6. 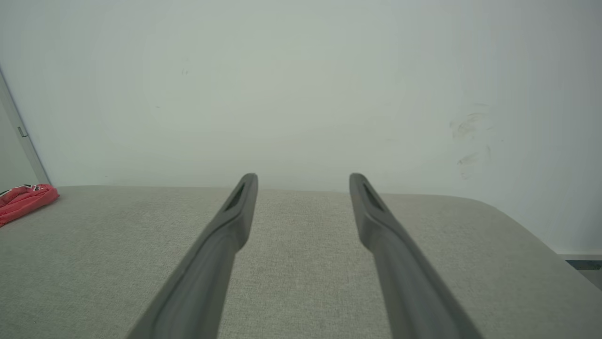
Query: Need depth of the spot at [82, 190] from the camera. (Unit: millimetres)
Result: The camera is 522 millimetres from the spot at [82, 190].
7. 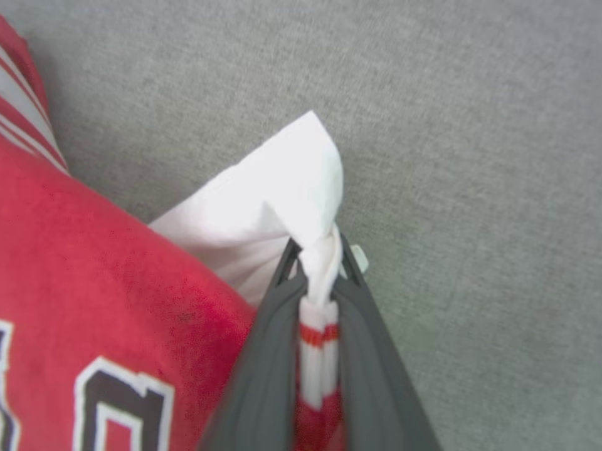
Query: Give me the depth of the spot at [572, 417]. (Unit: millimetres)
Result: Looks like 123 millimetres.
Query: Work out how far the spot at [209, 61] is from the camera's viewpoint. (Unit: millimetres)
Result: Its depth is about 133 millimetres.
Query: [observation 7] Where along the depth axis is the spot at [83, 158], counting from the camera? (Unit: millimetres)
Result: Its depth is about 134 millimetres.
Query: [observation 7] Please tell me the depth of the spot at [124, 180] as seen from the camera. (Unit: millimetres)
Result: 133 millimetres, roughly.
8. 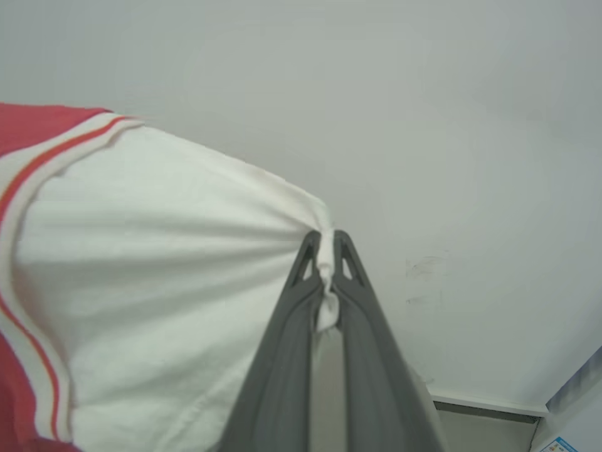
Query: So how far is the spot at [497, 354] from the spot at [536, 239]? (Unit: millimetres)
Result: Best guess: 332 millimetres.
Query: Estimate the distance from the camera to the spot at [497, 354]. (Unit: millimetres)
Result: Around 731 millimetres.
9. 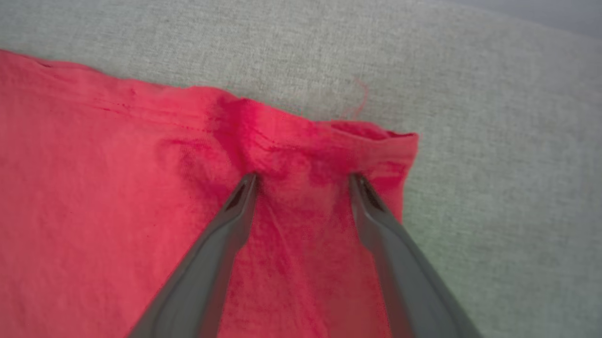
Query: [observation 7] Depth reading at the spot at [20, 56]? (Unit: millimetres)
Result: The depth is 121 millimetres.
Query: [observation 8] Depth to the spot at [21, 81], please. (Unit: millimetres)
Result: I'd estimate 549 millimetres.
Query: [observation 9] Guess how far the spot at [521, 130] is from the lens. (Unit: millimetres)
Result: Its depth is about 117 millimetres.
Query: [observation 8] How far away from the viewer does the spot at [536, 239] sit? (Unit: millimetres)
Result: It's roughly 582 millimetres from the lens.
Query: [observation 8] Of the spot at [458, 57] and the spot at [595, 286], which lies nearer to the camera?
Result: The spot at [458, 57].
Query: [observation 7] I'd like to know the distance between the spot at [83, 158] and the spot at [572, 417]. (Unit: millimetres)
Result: Close to 241 millimetres.
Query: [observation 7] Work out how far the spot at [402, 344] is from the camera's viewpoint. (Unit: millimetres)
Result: Its depth is about 126 millimetres.
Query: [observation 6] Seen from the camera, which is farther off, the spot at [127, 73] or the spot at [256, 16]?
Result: It's the spot at [127, 73].
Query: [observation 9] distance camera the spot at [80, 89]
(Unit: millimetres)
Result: It's 128 millimetres away.
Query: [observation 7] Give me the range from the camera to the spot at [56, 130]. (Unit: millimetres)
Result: Approximately 135 millimetres.
